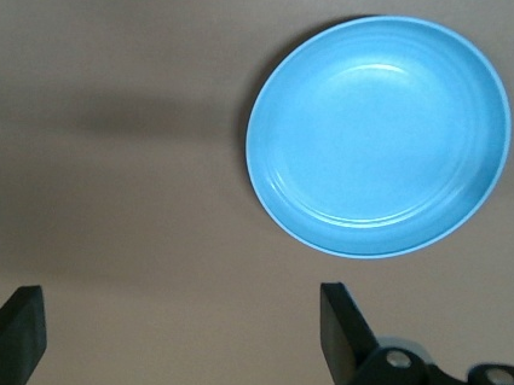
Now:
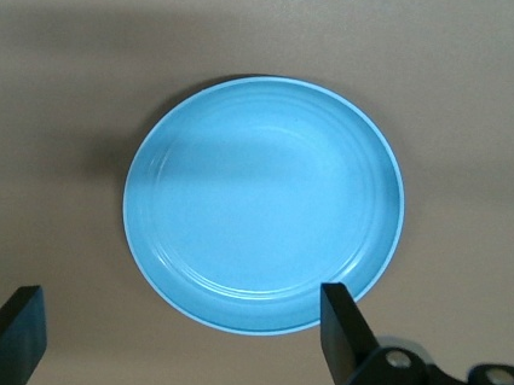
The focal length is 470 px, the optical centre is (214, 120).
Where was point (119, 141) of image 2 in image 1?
[243, 71]
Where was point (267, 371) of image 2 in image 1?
hidden
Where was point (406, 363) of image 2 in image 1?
on the gripper
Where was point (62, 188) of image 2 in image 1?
[184, 112]
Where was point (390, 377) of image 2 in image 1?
on the gripper
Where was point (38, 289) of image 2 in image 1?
on the gripper
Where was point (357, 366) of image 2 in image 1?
on the gripper
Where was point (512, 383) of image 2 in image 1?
on the gripper
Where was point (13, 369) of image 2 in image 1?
on the gripper
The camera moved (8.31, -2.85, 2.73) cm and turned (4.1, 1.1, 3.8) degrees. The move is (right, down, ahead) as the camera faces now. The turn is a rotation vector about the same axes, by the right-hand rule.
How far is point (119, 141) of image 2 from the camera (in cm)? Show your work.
Match in image 1: (243, 71)
Lens distortion: small
With the camera's turn undone = (243, 71) rotated by (-4.1, -1.1, -3.8) degrees = (232, 103)
Parallax in x = 232 − 119 = 113 px
Pixels from centre = 232 − 214 = 18 px
Depth = (focal length × move right − pixels from centre × move ahead) ÷ parallax = (470 × 8.31 − 18 × 2.73) ÷ 113 = (3905.7 − 49.14) ÷ 113 = 3856.56 ÷ 113 = 34.1 cm
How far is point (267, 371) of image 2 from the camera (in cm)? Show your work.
Match in image 1: hidden, so can't triangulate
Estimated depth ≈ 38.9 cm
